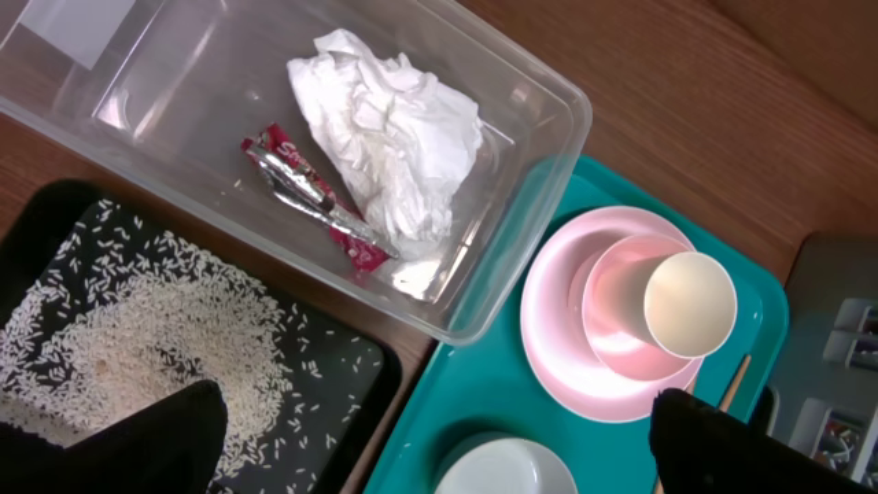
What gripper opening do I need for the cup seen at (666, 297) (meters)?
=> 0.070 m.
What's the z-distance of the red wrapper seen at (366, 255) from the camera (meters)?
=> 0.344 m.
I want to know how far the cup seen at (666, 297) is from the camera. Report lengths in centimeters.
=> 32.6 cm.
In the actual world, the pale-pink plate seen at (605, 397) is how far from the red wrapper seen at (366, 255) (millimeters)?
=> 244 mm.
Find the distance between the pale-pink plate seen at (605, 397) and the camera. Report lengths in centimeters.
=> 39.4 cm.
